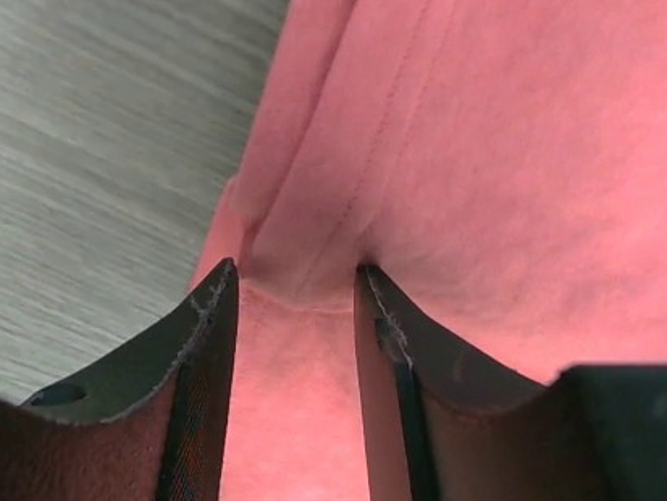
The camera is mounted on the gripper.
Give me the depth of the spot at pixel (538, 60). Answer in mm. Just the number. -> 150
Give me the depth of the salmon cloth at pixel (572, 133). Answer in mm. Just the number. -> 158
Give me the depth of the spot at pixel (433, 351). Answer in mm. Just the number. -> 95
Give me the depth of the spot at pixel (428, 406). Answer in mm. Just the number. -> 72
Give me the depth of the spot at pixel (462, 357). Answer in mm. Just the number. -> 92
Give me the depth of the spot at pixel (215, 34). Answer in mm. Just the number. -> 141
